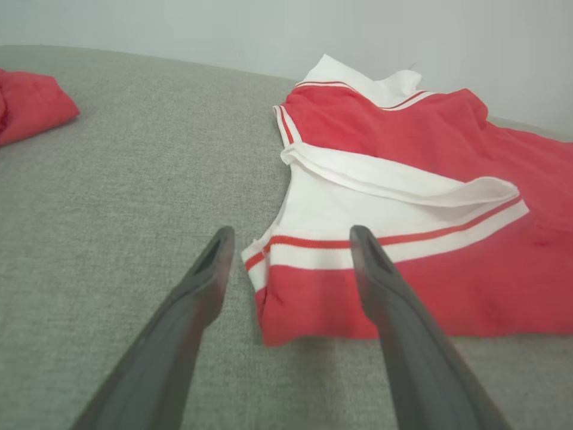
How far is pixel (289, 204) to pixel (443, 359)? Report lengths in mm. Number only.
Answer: 116
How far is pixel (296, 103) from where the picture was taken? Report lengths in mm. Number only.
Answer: 257
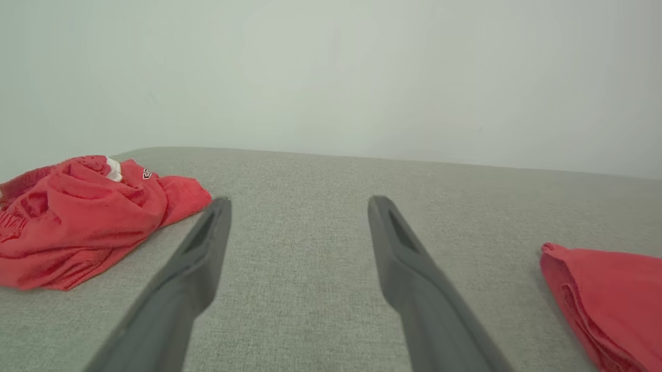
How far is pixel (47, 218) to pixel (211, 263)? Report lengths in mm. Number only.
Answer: 254
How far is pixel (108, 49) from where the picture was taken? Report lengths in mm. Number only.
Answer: 560
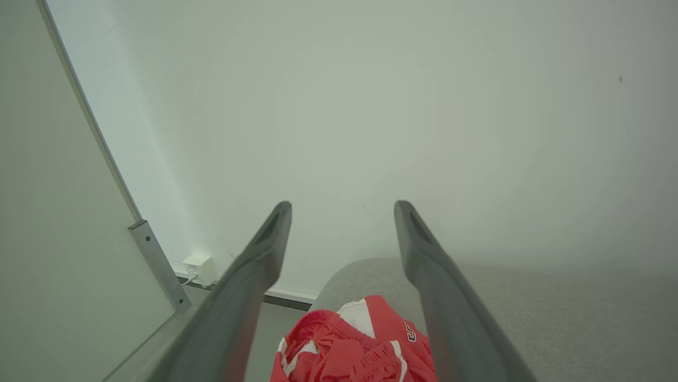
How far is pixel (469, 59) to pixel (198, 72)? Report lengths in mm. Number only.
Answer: 594
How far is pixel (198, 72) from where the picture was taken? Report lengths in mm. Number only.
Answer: 611
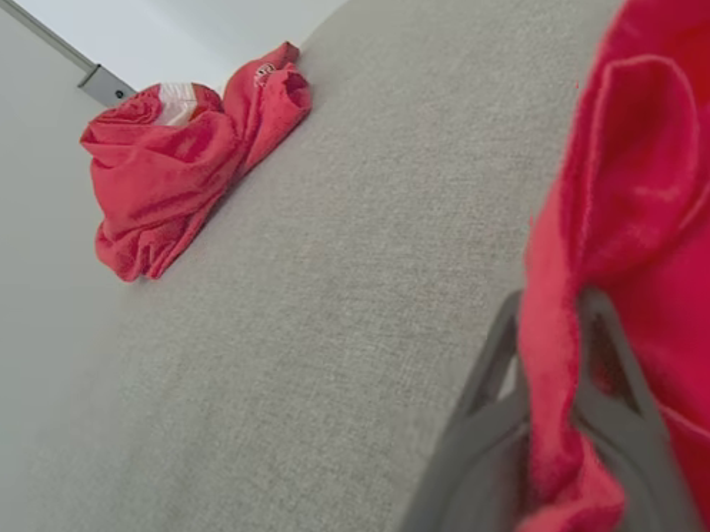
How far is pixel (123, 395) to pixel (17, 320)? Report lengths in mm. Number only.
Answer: 759
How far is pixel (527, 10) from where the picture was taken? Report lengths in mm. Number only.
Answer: 291
